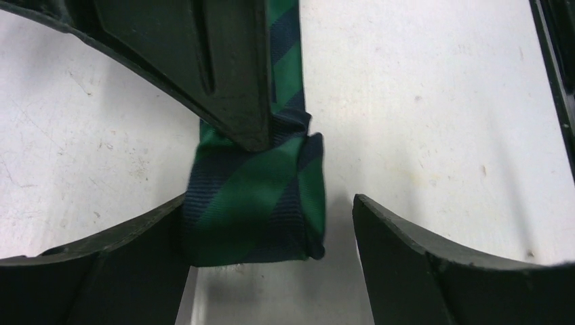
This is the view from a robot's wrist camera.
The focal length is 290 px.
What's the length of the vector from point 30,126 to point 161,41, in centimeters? The distance is about 11.5 cm.
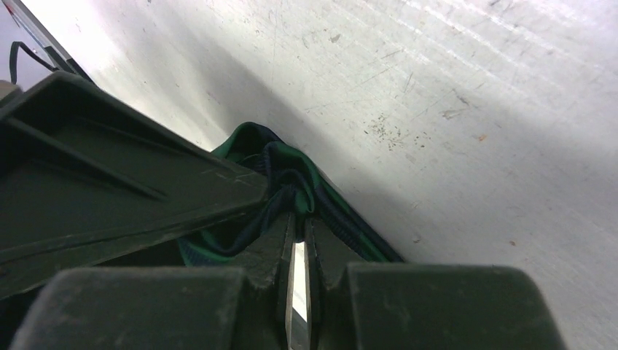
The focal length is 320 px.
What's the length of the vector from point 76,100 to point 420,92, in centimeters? The distance is about 11.2 cm.
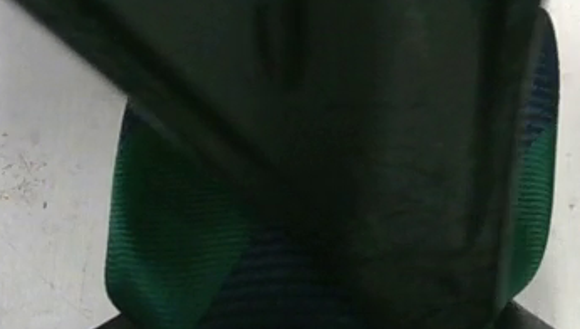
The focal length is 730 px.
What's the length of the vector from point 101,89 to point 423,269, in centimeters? The distance is about 11.0 cm.
